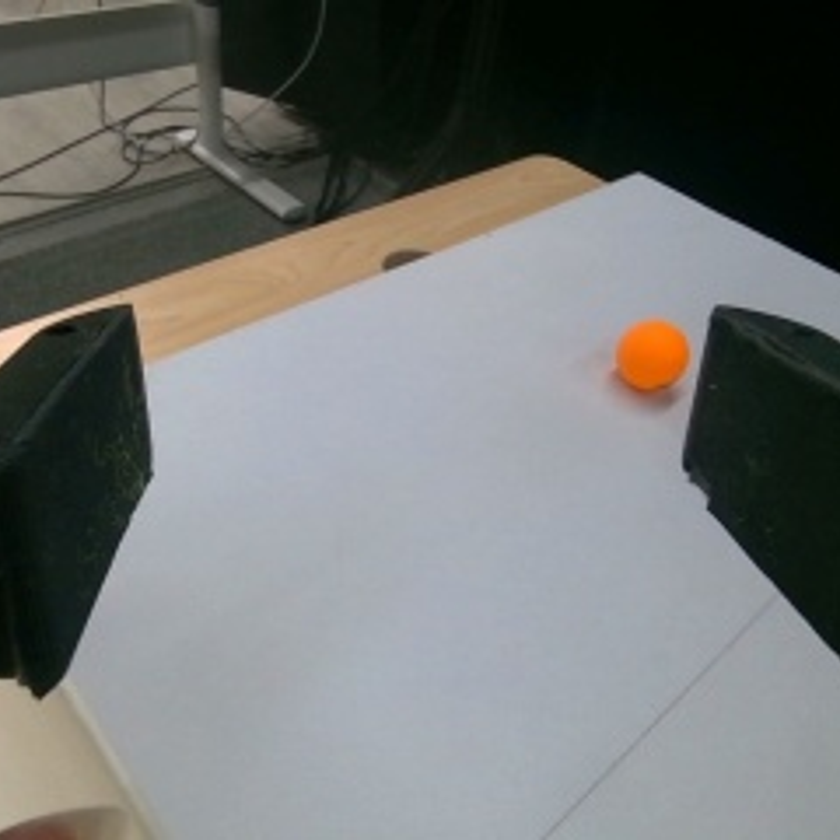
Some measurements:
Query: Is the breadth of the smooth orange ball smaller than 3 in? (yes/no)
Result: yes
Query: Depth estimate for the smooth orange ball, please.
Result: 16.7 in
